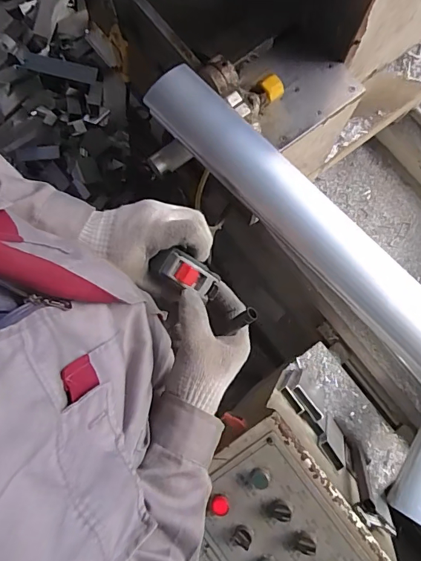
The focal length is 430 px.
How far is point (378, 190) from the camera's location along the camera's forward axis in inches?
45.02

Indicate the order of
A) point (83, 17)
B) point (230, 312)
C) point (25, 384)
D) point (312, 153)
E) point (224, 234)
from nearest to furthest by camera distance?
point (25, 384) < point (230, 312) < point (312, 153) < point (224, 234) < point (83, 17)

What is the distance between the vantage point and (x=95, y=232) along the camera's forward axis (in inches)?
18.38

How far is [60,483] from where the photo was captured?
0.852 ft

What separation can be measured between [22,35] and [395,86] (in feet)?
3.92

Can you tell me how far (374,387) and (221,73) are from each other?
77.8 cm

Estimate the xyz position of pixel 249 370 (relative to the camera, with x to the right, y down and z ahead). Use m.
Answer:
(0.129, 0.298, 1.440)

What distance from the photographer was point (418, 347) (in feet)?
1.80

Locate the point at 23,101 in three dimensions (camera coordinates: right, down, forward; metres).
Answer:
(-0.594, -0.569, 1.382)

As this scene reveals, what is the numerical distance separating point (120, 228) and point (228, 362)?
0.18 meters

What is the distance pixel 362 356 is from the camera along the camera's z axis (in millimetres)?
1005

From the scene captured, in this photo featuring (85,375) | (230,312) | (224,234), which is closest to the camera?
(85,375)

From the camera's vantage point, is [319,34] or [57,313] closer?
[57,313]

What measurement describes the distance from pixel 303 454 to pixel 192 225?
402 millimetres

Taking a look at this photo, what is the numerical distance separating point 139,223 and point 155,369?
0.652ft

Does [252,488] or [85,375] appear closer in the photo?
[85,375]

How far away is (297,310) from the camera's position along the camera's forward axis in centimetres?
126.8

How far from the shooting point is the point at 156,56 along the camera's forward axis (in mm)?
796

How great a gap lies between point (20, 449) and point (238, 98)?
553 millimetres

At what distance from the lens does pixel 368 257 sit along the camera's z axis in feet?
1.86

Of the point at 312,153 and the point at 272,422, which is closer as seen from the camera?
the point at 272,422

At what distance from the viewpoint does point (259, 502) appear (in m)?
0.65

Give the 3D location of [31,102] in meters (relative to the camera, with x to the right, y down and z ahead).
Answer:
(-0.567, -0.565, 1.378)
